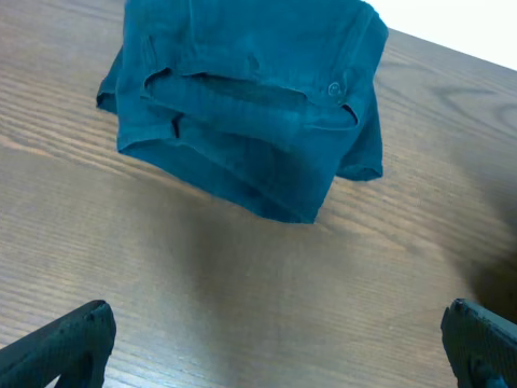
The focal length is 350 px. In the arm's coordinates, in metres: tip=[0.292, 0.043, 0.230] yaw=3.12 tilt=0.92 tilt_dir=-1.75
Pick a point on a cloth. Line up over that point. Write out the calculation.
Cloth: pixel (236, 91)
Going straight down, the gripper lands at: (219, 348)
Gap right in the picture ≈ -0.008 m (measured parallel to the ground, though from here the point appears right of the landing spot)
Gap up in the picture ≈ 0.241 m
Picture right, in the arm's axes = (cos(yaw), sin(yaw)) = (cos(3.12), sin(3.12)) = (-1.000, 0.022)
Picture up, in the arm's axes = (-sin(yaw), cos(yaw)) = (-0.022, -1.000)
Move = gap right × picture right + gap up × picture up = -0.008 × (-1.000, 0.022) + 0.241 × (-0.022, -1.000) = (0.003, -0.241) m
Target = tip + move = (0.292, 0.043) + (0.003, -0.241) = (0.295, -0.198) m
Distance to move = √(0.003² + (-0.241)²) = 0.241 m
Lined up already (within 0.02 m)? 0.241 ≥ 0.02, so no
